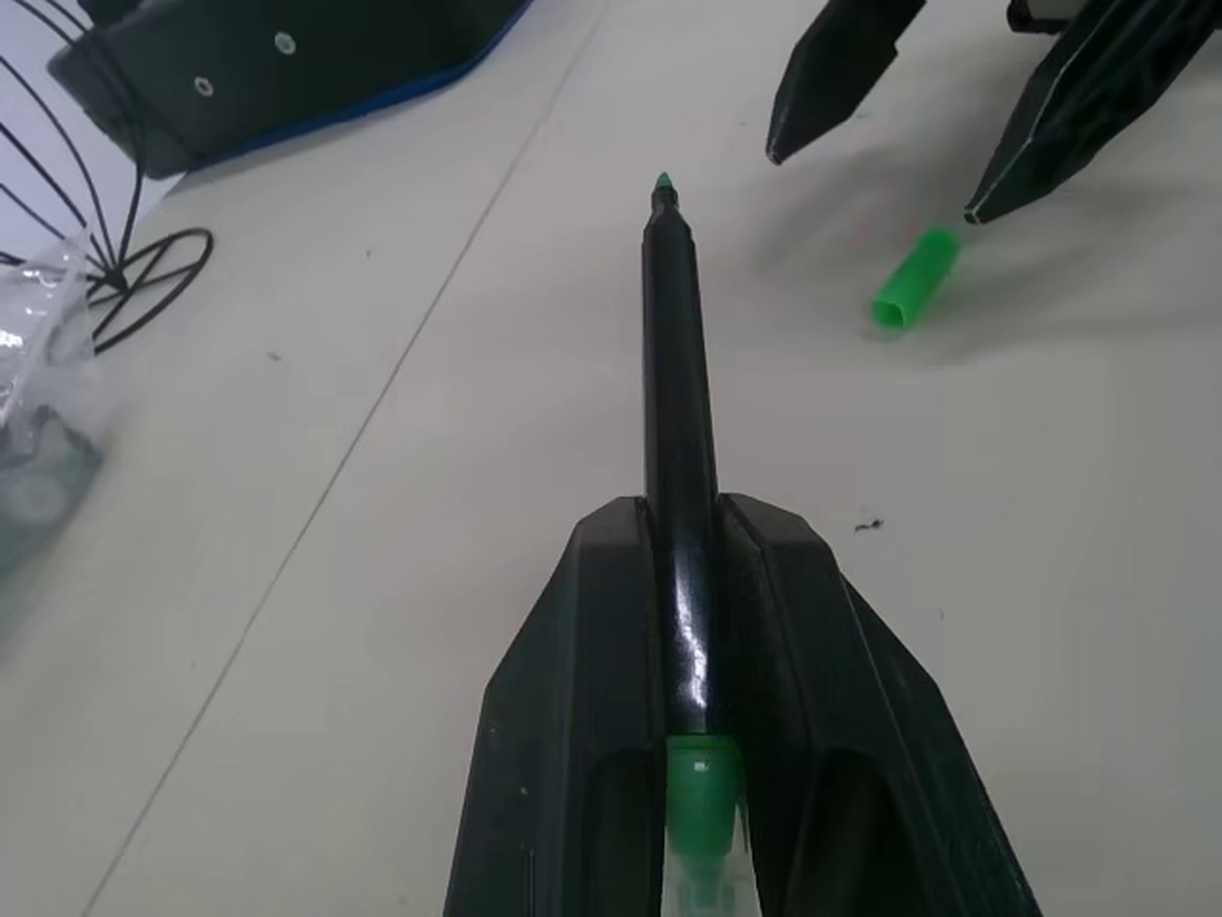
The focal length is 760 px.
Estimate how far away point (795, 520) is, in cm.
8.3
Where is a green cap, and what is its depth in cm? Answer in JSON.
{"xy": [909, 287], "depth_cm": 19.7}
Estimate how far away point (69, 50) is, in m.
0.543
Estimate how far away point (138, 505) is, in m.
0.316
